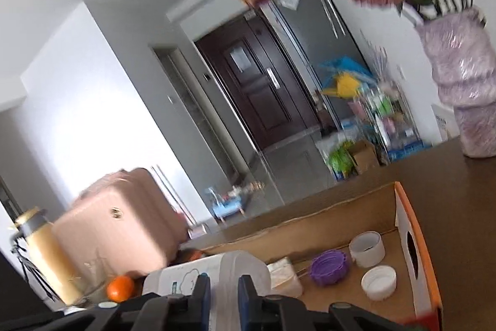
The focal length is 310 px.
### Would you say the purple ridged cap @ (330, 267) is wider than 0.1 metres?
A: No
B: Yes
A

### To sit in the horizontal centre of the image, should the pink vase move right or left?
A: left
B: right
A

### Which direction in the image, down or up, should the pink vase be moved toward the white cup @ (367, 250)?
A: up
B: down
B

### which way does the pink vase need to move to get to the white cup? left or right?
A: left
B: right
A

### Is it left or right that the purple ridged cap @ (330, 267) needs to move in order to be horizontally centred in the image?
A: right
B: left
B

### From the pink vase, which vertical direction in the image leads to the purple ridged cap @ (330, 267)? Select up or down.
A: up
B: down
B

